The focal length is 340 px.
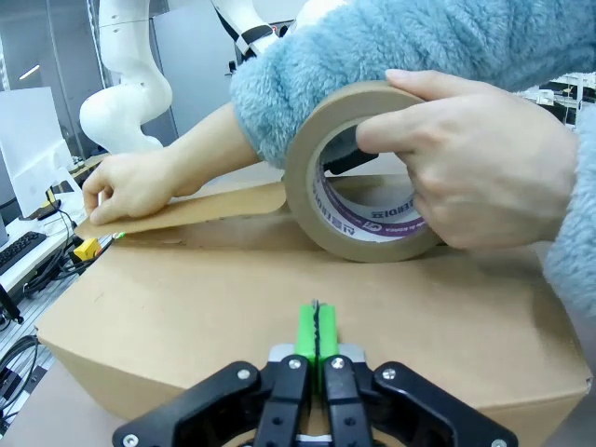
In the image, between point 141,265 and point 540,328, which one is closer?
point 540,328

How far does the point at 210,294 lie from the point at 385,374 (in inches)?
5.31

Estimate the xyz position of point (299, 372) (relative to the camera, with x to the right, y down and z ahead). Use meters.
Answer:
(0.000, 0.047, 0.104)

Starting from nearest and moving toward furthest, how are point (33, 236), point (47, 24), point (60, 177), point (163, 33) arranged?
point (33, 236) → point (60, 177) → point (47, 24) → point (163, 33)

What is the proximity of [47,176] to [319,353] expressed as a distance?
107.7cm

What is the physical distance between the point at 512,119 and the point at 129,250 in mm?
294

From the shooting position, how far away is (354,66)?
0.202 m

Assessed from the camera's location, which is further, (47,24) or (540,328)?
(47,24)

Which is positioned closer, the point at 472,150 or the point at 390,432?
the point at 390,432

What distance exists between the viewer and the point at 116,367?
6.25 inches

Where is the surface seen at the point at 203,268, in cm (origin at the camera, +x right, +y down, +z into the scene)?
(-6.8, 2.6, 23.1)

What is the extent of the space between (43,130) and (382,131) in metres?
1.252

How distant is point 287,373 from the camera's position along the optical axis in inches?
4.07

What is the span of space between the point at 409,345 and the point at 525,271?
0.098 metres

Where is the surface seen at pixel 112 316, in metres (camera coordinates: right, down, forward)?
(-0.125, 0.057, 0.195)

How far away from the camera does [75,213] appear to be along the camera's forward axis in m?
0.907

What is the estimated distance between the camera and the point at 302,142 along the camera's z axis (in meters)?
0.186

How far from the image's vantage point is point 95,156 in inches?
106.06

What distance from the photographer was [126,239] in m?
0.286

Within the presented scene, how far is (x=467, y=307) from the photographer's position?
0.162 m

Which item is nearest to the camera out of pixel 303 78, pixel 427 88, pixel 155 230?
pixel 427 88

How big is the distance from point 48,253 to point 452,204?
3.141 feet

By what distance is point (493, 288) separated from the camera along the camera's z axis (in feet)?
0.556
